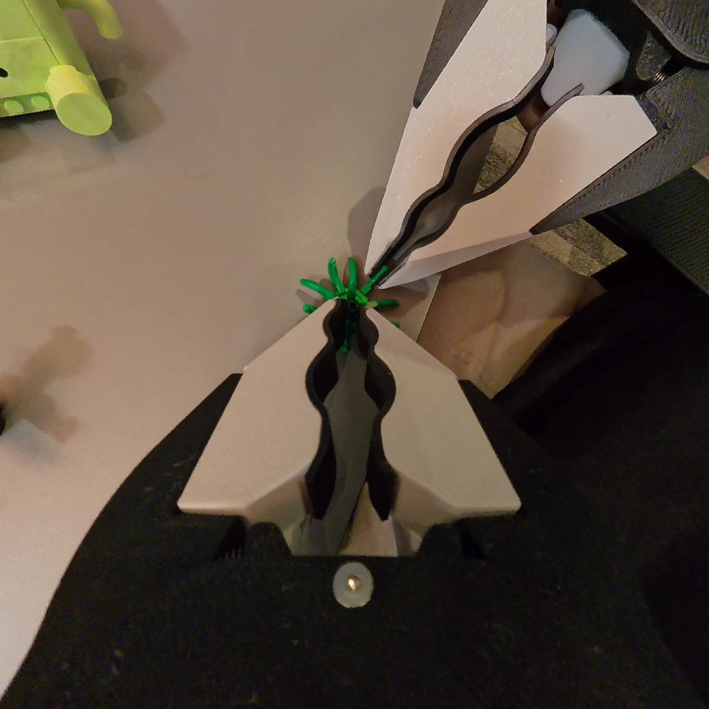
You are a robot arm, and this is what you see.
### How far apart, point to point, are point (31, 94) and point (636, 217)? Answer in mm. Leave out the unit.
339

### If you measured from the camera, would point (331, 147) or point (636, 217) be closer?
point (331, 147)

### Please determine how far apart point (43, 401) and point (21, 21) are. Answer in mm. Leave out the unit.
118

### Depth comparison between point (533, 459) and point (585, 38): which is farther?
point (585, 38)

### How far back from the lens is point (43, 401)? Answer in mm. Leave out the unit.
124

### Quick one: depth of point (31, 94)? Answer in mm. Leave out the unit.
120

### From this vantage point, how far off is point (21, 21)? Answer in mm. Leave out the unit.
103

